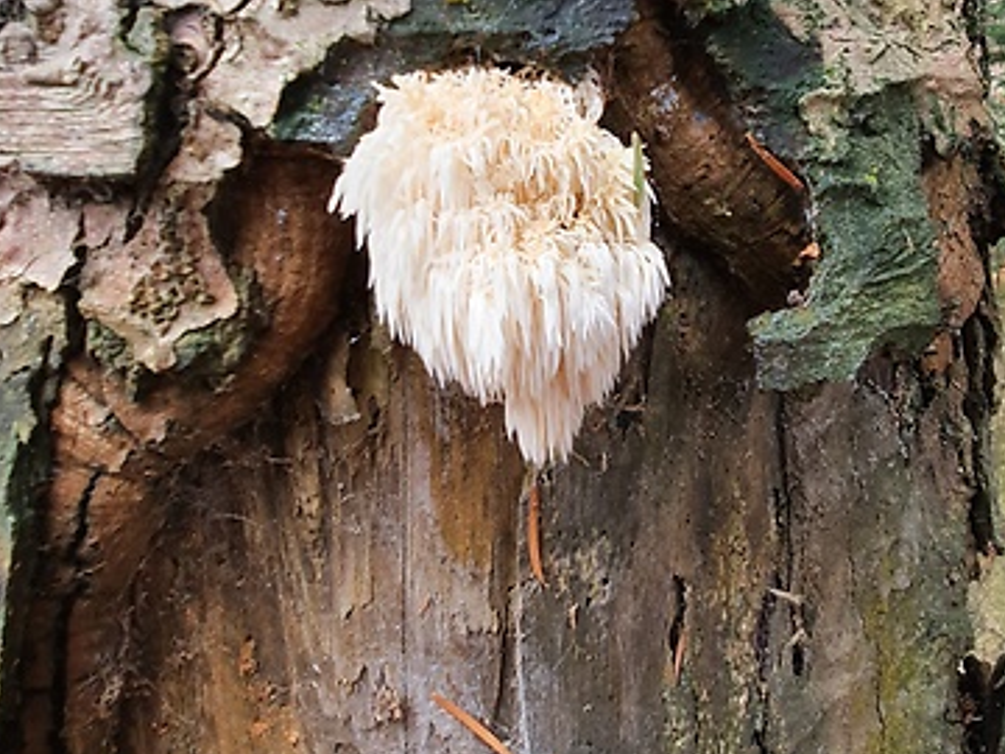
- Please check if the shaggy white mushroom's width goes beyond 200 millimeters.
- no
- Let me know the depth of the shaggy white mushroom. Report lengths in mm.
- 444 millimeters
